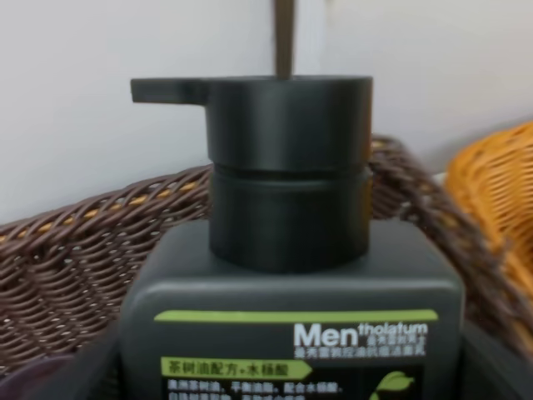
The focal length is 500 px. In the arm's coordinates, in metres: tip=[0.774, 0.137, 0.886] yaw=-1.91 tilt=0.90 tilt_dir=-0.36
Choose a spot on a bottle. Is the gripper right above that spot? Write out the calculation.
Bottle: pixel (291, 274)
Where the gripper would land: (285, 326)
Offset right in the picture ≈ 0.000 m
Offset up in the picture ≈ 0.001 m
Picture right, in the arm's axes = (cos(yaw), sin(yaw)) = (cos(-1.91), sin(-1.91)) = (-0.333, -0.943)
Picture up, in the arm's axes = (-sin(yaw), cos(yaw)) = (0.943, -0.333)
Move = offset right × picture right + offset up × picture up = 0.000 × (-0.333, -0.943) + 0.001 × (0.943, -0.333) = (0.001, 0.000) m
New position = tip + move = (0.774, 0.137) + (0.001, 0.000) = (0.775, 0.137) m
Length of the move = √(0.001² + 0.000²) = 0.001 m
Lined up (within 0.02 m)? 0.001 < 0.02, so yes
